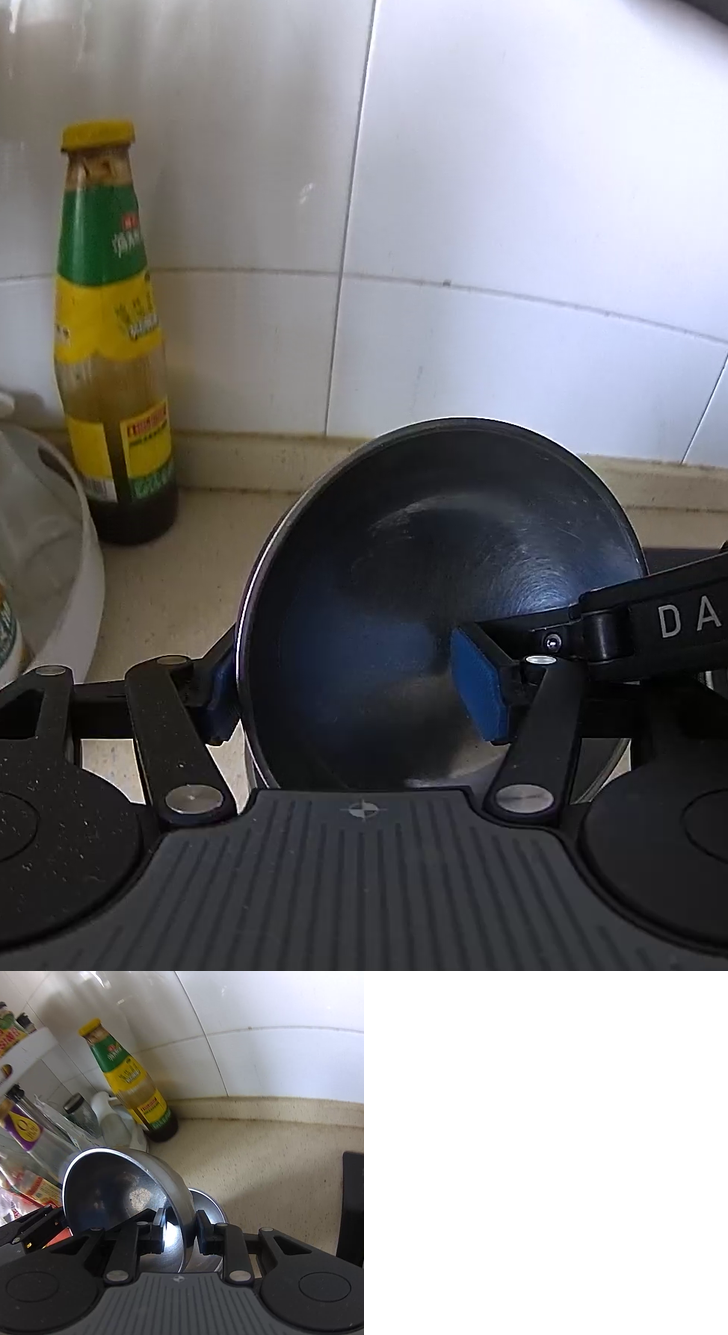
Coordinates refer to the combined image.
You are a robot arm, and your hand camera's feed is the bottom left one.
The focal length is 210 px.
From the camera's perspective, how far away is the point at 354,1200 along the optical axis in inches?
8.16

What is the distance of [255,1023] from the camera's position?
0.234 metres

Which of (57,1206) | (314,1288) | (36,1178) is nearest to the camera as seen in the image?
(314,1288)

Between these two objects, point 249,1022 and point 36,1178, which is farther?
point 36,1178

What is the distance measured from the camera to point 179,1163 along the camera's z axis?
381 mm

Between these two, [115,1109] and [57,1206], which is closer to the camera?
[57,1206]

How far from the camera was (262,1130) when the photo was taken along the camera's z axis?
35.0cm

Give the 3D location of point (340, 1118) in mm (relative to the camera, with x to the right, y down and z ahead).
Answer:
(266, -63, 275)

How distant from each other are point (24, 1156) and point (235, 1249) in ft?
1.107

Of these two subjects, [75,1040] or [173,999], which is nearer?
[173,999]

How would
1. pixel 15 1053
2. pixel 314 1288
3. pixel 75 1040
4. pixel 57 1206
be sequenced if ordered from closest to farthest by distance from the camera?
pixel 314 1288, pixel 15 1053, pixel 57 1206, pixel 75 1040

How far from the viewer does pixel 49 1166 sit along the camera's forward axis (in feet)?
0.853

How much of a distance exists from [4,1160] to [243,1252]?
346 mm

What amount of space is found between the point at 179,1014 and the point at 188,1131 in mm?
229

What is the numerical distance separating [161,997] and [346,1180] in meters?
0.374

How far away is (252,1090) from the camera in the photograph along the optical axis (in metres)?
0.337

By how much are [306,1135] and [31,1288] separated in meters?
0.373

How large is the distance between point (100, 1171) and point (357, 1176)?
1.074 feet

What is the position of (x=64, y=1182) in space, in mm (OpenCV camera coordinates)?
(-88, 21, 139)

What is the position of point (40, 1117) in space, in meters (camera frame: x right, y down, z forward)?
(-0.245, -0.065, 0.301)

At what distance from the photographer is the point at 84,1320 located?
0.034 m

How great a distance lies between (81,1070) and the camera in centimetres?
44.6

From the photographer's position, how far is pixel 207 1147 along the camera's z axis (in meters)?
0.377
